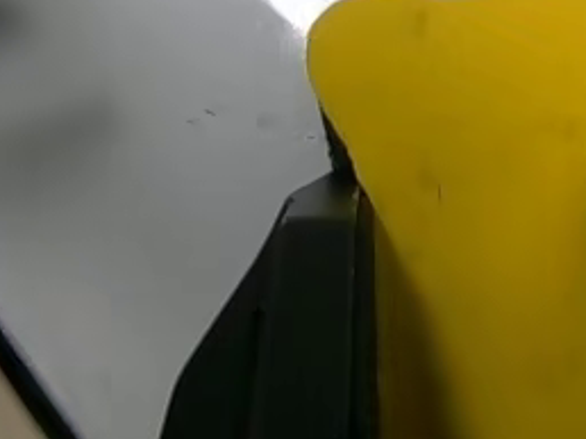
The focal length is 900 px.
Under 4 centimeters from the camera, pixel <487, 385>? No.
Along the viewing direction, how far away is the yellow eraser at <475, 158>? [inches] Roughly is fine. Close to 4 inches.
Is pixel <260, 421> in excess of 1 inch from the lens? Yes.
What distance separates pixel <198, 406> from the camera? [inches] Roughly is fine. About 3 inches from the camera.
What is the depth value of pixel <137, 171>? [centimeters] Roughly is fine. The depth is 16 centimeters.
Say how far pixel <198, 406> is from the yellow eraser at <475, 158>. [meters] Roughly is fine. Best guess: 0.04 meters.
